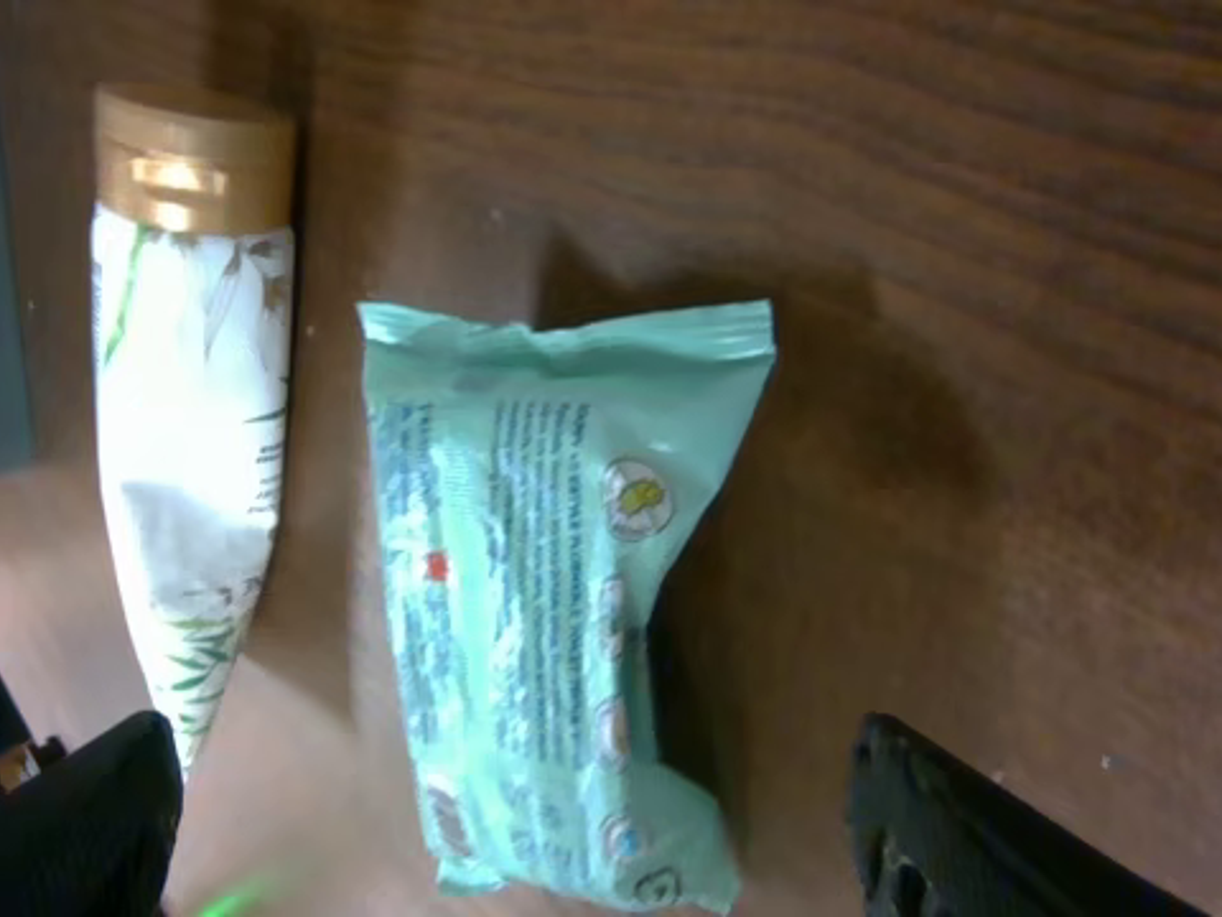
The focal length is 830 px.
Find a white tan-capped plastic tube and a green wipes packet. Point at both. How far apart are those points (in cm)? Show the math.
White tan-capped plastic tube: at (194, 149), depth ≈ 19.3 cm
Green wipes packet: at (556, 434), depth ≈ 13.0 cm
Offset across the image ≈ 10.6 cm
Depth offset = 19.3 - 13.0 = 6.3 cm
Straight-line distance = √(offset across the image² + depth offset²) = √(10.6² + 6.3²) = 12.3 cm
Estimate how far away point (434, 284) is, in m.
0.192
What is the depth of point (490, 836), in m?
0.151
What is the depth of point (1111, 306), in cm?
10.0
